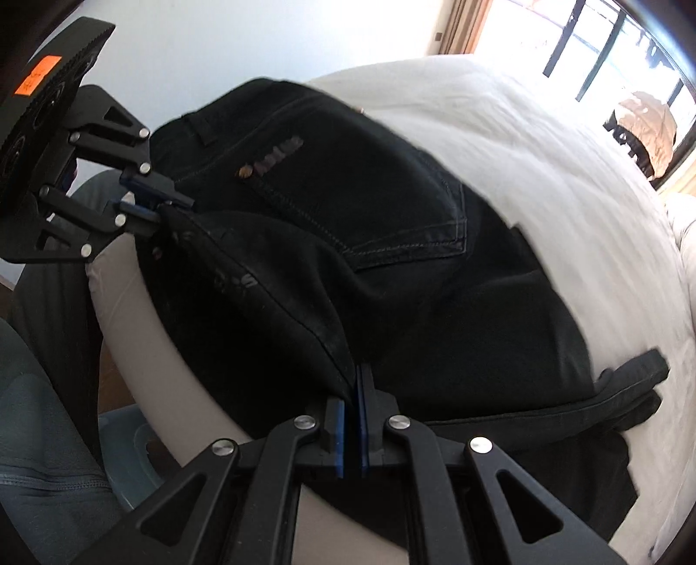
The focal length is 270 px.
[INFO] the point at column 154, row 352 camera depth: 138 mm
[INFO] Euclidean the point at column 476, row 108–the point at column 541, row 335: 350 mm
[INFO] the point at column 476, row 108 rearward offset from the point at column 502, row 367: 151 mm
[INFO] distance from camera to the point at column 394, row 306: 151 mm
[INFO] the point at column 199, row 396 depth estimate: 138 mm
